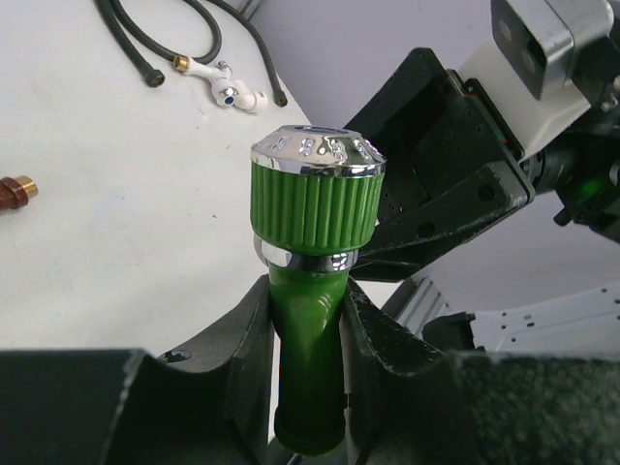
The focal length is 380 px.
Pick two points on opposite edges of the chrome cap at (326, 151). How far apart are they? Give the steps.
Actual size ≈ 3.6 cm
Edge pixels: (253, 146), (382, 156)
Size in the image = √((382 − 253)² + (156 − 146)²) = 129 px
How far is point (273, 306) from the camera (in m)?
0.118
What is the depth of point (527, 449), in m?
0.029
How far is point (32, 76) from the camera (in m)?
0.401
